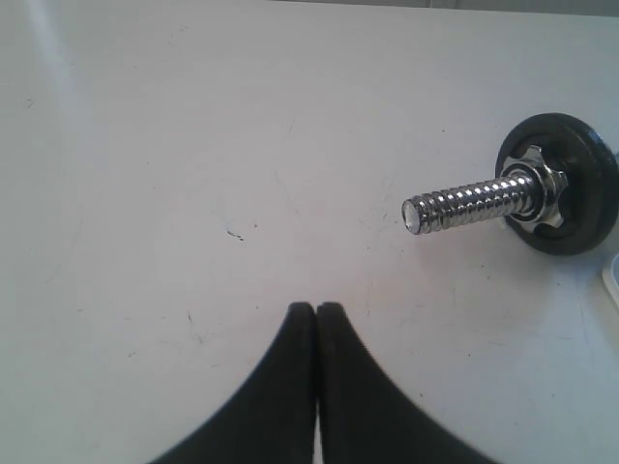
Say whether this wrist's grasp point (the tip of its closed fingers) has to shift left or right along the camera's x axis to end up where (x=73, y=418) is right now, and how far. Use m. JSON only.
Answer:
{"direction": "left", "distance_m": 0.114}

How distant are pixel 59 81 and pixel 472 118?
1.297 ft

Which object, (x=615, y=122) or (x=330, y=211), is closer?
(x=330, y=211)

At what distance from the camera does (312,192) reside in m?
0.362

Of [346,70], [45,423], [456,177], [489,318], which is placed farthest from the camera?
[346,70]

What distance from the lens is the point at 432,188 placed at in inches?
14.68

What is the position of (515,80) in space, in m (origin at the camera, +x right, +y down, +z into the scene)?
(0.224, -0.140, 0.516)

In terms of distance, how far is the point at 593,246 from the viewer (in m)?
0.289

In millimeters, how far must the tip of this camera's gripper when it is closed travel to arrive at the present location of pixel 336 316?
13

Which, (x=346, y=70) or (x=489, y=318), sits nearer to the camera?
(x=489, y=318)

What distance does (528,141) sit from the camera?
31.2 centimetres

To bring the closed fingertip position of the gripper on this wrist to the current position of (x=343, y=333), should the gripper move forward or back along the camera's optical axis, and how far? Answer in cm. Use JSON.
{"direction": "back", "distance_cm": 2.2}

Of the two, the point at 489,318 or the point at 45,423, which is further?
the point at 489,318

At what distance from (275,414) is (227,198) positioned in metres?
0.288

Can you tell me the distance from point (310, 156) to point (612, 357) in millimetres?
246

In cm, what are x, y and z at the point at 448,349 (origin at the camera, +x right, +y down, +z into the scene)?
(7.9, 7.8, 27.0)

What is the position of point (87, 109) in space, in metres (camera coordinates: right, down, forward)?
(-0.196, -0.090, 0.428)

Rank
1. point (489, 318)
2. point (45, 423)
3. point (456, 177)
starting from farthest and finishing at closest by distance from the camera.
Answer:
1. point (456, 177)
2. point (489, 318)
3. point (45, 423)

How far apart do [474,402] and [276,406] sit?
0.688 feet

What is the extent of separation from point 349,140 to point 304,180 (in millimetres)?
69

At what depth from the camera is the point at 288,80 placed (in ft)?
1.602

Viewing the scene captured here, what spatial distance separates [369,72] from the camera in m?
0.511

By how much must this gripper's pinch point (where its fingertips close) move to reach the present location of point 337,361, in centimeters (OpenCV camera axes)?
(0.4, -0.4, -3.2)

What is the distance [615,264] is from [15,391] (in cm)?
36.4

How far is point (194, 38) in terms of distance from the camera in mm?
549

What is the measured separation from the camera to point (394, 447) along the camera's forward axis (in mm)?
62

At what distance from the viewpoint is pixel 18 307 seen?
27.5 cm
